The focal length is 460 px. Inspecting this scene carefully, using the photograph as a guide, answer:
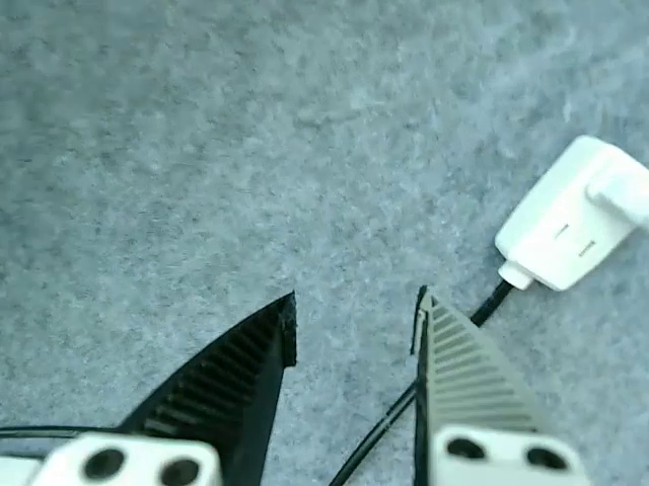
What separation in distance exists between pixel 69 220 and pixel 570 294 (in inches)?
7.78

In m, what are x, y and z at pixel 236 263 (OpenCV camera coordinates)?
(-0.035, 0.008, 0.181)

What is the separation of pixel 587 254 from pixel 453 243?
0.04m

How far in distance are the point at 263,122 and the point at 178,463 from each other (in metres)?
0.12

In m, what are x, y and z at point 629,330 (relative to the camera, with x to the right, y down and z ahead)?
(0.124, 0.036, 0.187)

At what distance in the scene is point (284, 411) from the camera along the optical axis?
0.685 ft

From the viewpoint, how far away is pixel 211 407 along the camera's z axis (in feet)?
0.29

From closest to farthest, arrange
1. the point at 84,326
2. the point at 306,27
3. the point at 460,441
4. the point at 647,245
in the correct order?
the point at 460,441 → the point at 306,27 → the point at 647,245 → the point at 84,326

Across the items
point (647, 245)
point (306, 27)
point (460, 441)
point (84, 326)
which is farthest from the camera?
point (84, 326)

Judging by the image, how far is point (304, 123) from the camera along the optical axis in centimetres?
16.0

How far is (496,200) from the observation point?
16.8cm

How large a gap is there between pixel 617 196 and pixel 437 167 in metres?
0.06

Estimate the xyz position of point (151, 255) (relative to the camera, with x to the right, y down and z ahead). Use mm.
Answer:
(-68, 5, 181)

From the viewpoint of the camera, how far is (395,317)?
0.616 ft

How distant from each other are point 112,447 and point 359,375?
0.453 ft

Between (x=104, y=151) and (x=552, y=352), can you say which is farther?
(x=552, y=352)

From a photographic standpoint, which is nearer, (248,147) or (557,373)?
(248,147)

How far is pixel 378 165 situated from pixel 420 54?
0.04m

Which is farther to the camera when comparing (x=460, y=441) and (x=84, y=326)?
(x=84, y=326)

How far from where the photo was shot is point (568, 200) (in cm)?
14.7

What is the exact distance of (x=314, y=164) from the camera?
0.17 m

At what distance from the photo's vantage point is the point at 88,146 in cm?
16.7

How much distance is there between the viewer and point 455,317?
0.11 metres
